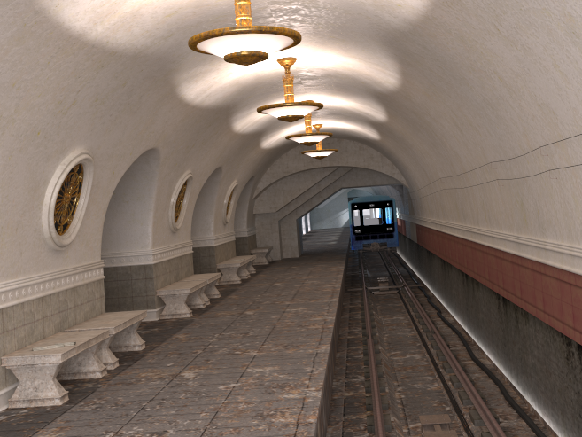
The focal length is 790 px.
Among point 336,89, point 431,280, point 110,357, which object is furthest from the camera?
point 431,280

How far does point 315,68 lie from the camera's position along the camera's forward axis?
1262 centimetres

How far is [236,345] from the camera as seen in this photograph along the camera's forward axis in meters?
10.6

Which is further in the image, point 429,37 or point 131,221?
point 131,221

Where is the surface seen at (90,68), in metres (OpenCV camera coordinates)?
(-2.06, -1.54, 8.07)

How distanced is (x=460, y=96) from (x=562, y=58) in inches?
153

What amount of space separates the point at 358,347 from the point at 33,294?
802 cm

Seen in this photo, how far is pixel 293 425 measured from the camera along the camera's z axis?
648 cm

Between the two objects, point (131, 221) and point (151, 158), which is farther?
point (131, 221)

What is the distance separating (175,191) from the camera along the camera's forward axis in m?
14.9

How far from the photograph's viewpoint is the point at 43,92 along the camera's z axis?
757 centimetres

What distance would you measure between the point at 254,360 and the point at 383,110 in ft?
24.7

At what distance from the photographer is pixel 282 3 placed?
8.48 m

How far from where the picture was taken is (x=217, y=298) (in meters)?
16.7

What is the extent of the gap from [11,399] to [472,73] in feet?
18.7

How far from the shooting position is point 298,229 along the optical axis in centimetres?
2978

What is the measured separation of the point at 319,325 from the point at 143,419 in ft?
16.4

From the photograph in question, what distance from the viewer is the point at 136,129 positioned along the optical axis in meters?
10.9

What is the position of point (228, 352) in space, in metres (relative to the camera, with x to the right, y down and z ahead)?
(-0.79, 1.69, 10.11)

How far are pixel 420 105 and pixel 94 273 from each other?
218 inches

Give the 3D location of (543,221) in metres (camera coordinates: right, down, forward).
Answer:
(2.68, 0.03, 8.28)

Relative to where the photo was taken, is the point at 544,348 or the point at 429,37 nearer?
the point at 429,37

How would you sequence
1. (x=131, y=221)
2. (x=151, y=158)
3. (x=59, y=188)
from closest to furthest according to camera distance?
(x=59, y=188) < (x=151, y=158) < (x=131, y=221)
